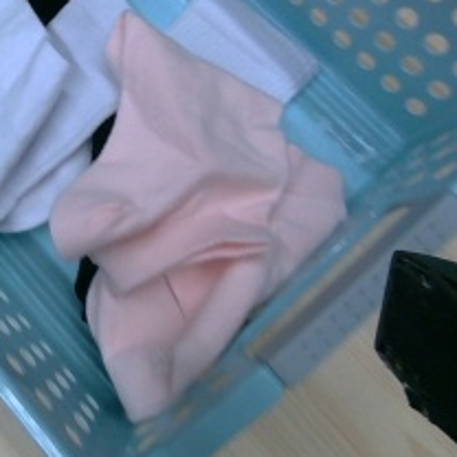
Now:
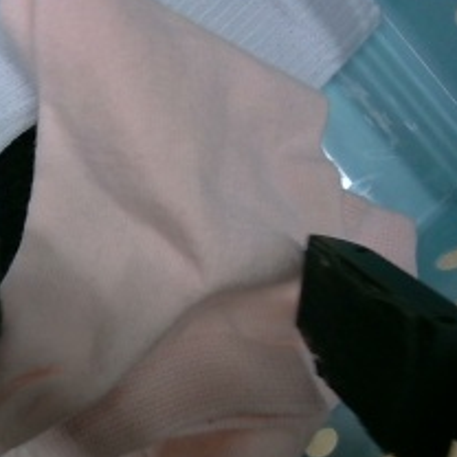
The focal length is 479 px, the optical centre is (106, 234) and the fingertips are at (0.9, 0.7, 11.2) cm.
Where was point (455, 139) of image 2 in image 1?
[377, 137]
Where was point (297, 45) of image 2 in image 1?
[269, 79]
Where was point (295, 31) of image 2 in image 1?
[267, 73]
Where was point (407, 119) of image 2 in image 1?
[343, 124]
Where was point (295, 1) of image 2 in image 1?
[266, 56]
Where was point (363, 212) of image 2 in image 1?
[304, 159]
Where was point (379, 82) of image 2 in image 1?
[322, 102]
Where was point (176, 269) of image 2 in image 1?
[187, 164]
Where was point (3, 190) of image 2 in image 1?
[96, 148]
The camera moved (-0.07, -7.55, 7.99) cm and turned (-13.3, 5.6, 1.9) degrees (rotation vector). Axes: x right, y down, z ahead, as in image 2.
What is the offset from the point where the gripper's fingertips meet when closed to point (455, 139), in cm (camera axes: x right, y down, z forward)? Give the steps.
Same point in image 1: (377, 137)
Lens distortion: small
Corrected for the turn = (377, 137) rotated by (13.3, -5.6, -1.9) degrees = (331, 13)
Disparity in y = 13 − 139 = -126 px
Pixels from centre = 13 − 234 = -221 px
Depth = (focal length × move down − pixels from centre × move ahead) / disparity = (479 × (-7.55) − (-221) × 7.99) / (-126) = (-3616.45 − (-1765.79)) / (-126) = -1850.66 / (-126) = 14.7 cm
Right of the camera = (x − centre x) × depth / focal length = (455 − 106) × 14.7 / 479 = 10.7 cm
Down from the camera = (y − centre y) × depth / focal length = (139 − 234) × 14.7 / 479 = -2.9 cm
From the fingertips = (right, down, depth) − fingertips = (10.7, -2.9, 14.7) − (0.9, 0.7, 11.2) = (9.8, -3.6, 3.5) cm
Between the fingers? no
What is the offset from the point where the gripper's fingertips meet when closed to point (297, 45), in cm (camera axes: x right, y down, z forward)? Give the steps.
Same point in image 1: (269, 79)
Lens distortion: small
Corrected for the turn = (269, 79) rotated by (13.3, -5.6, -1.9) degrees = (226, -55)
Disparity in y = -55 − 45 = -100 px
Pixels from centre = -55 − 234 = -289 px
Depth = (focal length × move down − pixels from centre × move ahead) / disparity = (479 × (-7.55) − (-289) × 7.99) / (-100) = (-3616.45 − (-2309.11)) / (-100) = -1307.34 / (-100) = 13.1 cm
Right of the camera = (x − centre x) × depth / focal length = (297 − 106) × 13.1 / 479 = 5.2 cm
Down from the camera = (y − centre y) × depth / focal length = (45 − 234) × 13.1 / 479 = -5.2 cm
From the fingertips = (right, down, depth) − fingertips = (5.2, -5.2, 13.1) − (0.9, 0.7, 11.2) = (4.3, -5.9, 1.9) cm
Between the fingers? no
